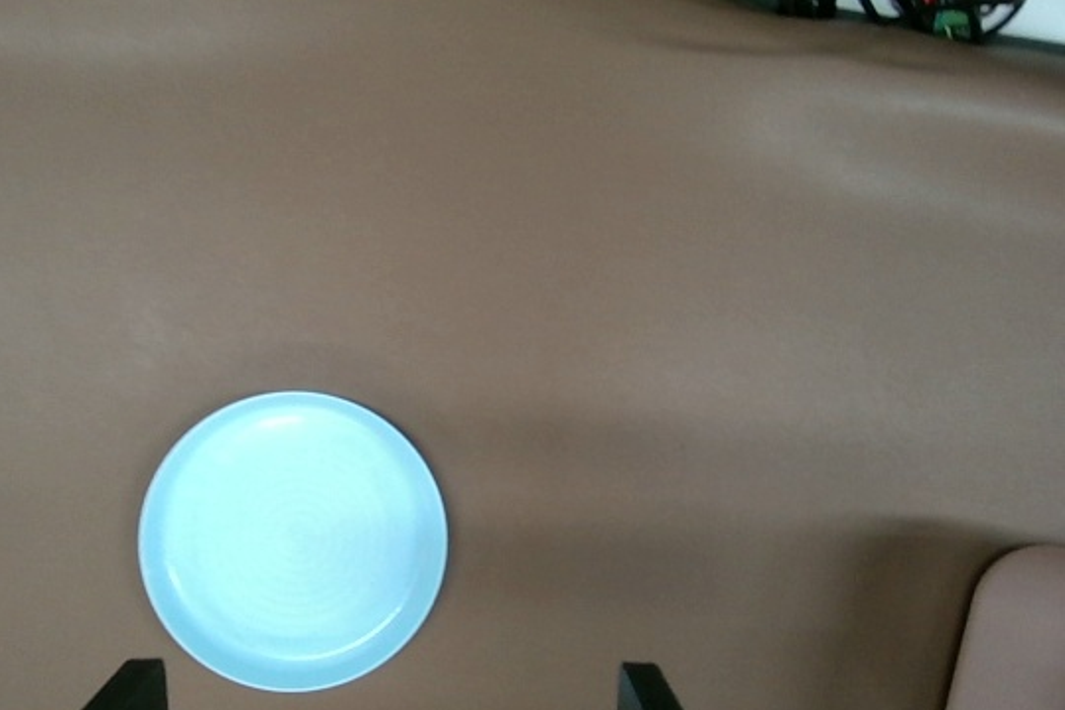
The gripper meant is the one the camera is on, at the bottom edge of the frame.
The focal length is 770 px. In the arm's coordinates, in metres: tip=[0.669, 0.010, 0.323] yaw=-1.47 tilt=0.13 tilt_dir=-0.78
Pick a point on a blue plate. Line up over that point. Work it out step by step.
Blue plate: pixel (294, 541)
Spot straight below the gripper: (373, 513)
Error right in the image: about -0.050 m
Error up in the image: about -0.016 m
Image right, in the arm's axes = (cos(yaw), sin(yaw)) = (cos(-1.47), sin(-1.47)) = (0.101, -0.995)
Image up, in the arm's axes = (-sin(yaw), cos(yaw)) = (0.995, 0.101)
Move = error right * image right + error up * image up = -0.050 * (0.101, -0.995) + (-0.016) * (0.995, 0.101) = (-0.021, 0.048) m
Target = tip + move = (0.669, 0.010) + (-0.021, 0.048) = (0.648, 0.058) m
Length of the move = sqrt((-0.021)^2 + 0.048^2) = 0.052 m
Lined up before moving (within 0.02 m)? 0.052 >= 0.02, so no
